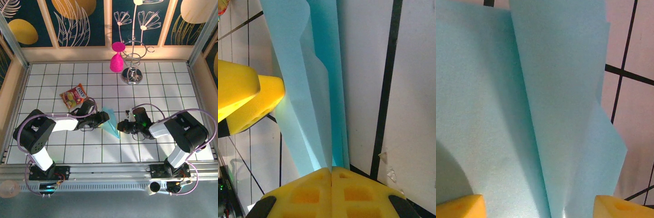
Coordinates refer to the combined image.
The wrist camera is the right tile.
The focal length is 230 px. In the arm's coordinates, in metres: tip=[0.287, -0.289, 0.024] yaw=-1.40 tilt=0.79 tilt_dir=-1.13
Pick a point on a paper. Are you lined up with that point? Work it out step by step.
Paper: pixel (459, 95)
Where the gripper would land if lowered vertically: (512, 189)
Error right in the picture ≈ -0.021 m
Error up in the picture ≈ 0.045 m
Picture right, in the arm's axes = (cos(yaw), sin(yaw)) = (cos(-1.40), sin(-1.40)) = (0.170, -0.985)
Picture up, in the arm's axes = (-sin(yaw), cos(yaw)) = (0.985, 0.170)
Move = error right * picture right + error up * picture up = -0.021 * (0.170, -0.985) + 0.045 * (0.985, 0.170) = (0.041, 0.028) m
New position = tip + move = (0.287, -0.289) + (0.041, 0.028) = (0.328, -0.261) m
Length of the move = sqrt(0.041^2 + 0.028^2) = 0.050 m
Lined up (within 0.02 m)? 0.050 >= 0.02, so no
